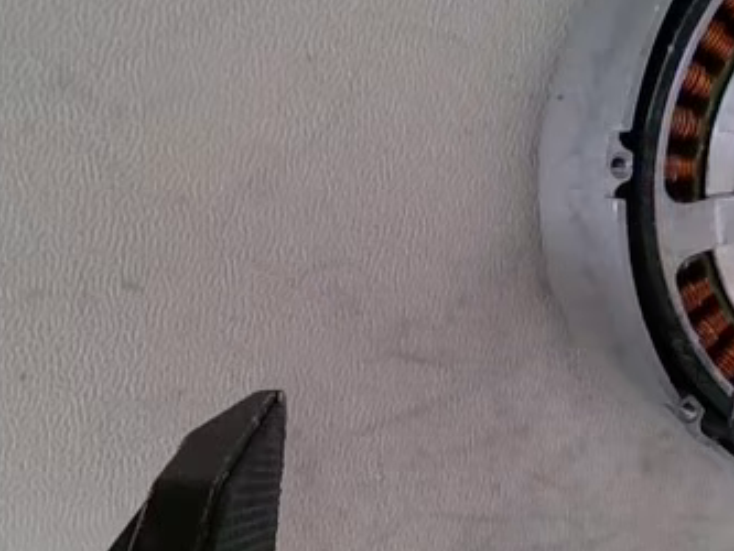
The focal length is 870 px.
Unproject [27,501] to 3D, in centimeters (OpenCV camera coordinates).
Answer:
(-5.2, 3.5, 13.6)

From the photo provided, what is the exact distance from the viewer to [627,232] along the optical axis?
126mm

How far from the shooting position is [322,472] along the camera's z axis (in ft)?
0.481

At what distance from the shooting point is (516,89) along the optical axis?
0.144m

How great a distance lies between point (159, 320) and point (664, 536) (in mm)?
99

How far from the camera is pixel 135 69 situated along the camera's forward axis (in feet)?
0.431

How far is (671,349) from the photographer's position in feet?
0.427

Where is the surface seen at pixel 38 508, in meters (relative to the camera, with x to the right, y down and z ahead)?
(-0.050, 0.036, 0.136)

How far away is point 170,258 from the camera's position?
136 millimetres

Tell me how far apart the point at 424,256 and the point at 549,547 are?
5.9 centimetres

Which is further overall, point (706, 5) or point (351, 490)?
point (351, 490)

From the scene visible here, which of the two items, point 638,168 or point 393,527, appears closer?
point 638,168

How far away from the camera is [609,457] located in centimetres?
15.6

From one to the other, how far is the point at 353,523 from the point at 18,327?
0.204ft

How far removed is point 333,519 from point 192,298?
44 mm

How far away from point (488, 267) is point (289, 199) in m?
0.036

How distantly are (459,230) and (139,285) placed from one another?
5.2 cm

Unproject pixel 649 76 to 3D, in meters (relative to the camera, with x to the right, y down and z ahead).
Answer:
(0.040, -0.029, 0.124)

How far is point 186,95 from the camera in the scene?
13.3 cm

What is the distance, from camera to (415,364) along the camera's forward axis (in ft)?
0.488

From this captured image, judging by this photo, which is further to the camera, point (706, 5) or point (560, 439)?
point (560, 439)
